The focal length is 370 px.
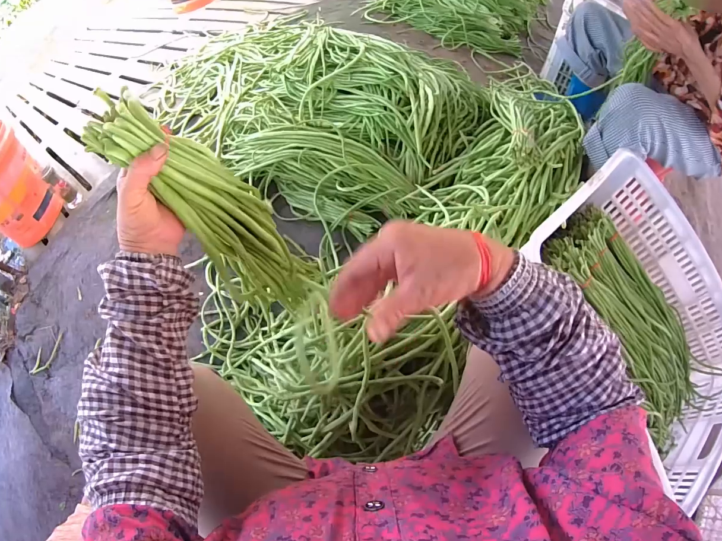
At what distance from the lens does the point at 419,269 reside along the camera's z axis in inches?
9.87

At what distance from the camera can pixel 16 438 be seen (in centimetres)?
56.6

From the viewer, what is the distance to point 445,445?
39.3 centimetres

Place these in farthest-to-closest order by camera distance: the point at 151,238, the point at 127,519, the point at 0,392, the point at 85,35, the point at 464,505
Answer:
1. the point at 85,35
2. the point at 0,392
3. the point at 151,238
4. the point at 464,505
5. the point at 127,519

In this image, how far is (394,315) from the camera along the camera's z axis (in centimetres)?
24.8

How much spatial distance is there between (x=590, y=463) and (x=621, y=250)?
0.592m

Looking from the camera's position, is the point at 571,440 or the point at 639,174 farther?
the point at 639,174

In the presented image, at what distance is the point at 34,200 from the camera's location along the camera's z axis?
780mm

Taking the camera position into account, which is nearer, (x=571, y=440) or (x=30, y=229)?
(x=571, y=440)

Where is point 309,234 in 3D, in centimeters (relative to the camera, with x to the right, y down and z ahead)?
(-11.5, -8.2, 81.2)

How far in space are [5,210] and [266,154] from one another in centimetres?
85.3

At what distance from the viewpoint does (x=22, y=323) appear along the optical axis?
72.3 cm

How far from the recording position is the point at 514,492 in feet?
0.692

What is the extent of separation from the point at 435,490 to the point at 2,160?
1.212 metres

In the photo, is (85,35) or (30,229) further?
(85,35)

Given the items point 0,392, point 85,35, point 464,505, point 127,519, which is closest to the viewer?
point 127,519

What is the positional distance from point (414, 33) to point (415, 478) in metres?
1.375

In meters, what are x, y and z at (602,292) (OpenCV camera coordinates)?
(0.467, 0.047, 0.589)

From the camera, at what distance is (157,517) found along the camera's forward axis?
6.88 inches

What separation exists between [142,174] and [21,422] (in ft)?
3.134

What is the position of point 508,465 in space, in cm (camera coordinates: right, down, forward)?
(12.5, 15.8, 25.0)

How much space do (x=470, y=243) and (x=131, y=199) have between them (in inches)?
10.35

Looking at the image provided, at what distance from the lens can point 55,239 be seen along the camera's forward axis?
85.2 cm
